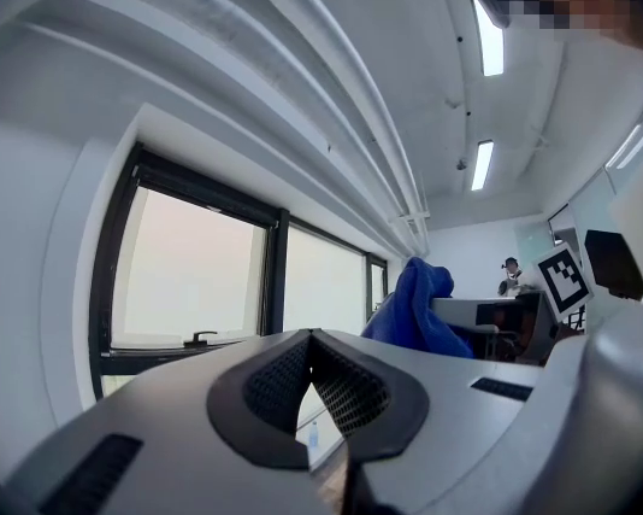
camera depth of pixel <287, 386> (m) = 0.09
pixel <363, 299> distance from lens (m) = 2.41
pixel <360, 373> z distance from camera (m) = 0.08
